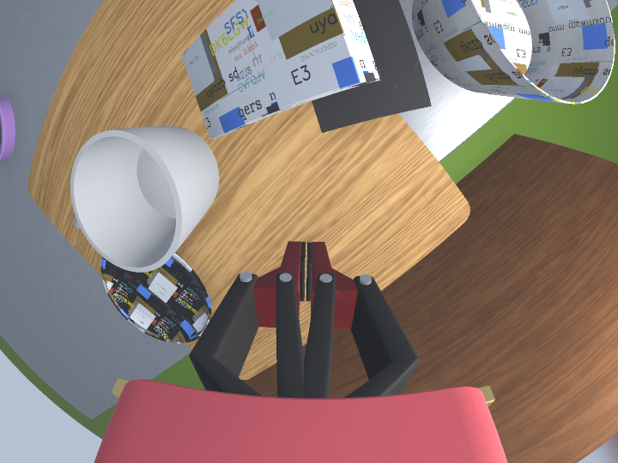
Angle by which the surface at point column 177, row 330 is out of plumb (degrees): 69 deg
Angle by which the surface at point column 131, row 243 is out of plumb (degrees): 3 deg
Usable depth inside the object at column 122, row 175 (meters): 0.08 meters
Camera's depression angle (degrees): 66 deg
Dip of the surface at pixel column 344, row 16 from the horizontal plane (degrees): 52 deg
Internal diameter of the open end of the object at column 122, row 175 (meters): 0.09 meters
